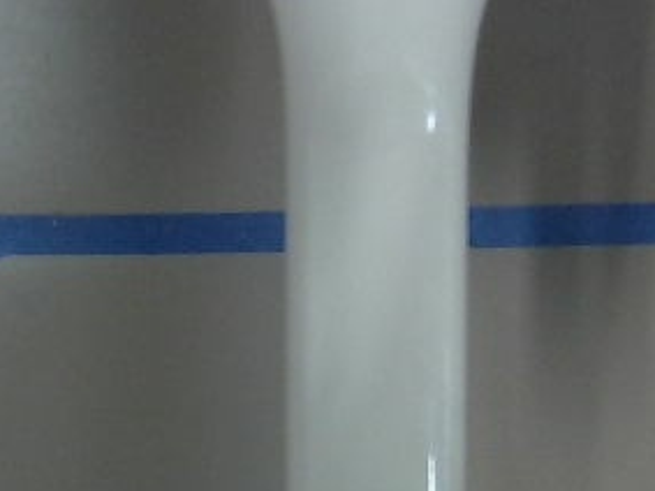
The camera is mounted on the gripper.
Q: how much further back is pixel (535,63) compared to pixel (436,218)
(a) 7.5 inches
(b) 14.6 inches
(c) 3.8 inches
A: c
Q: Quick one: depth of pixel (570,427)?
(a) 2.4 inches
(b) 10.4 inches
(c) 21.6 inches
(d) 5.0 inches
A: b
Q: Estimate how far from the lens pixel (616,292) is.
(a) 3.9 inches
(b) 6.2 inches
(c) 9.9 inches
A: c
Q: What's the camera depth reading for pixel (24,242)?
(a) 9.7 inches
(b) 38.0 inches
(c) 4.9 inches
(d) 19.2 inches
A: a
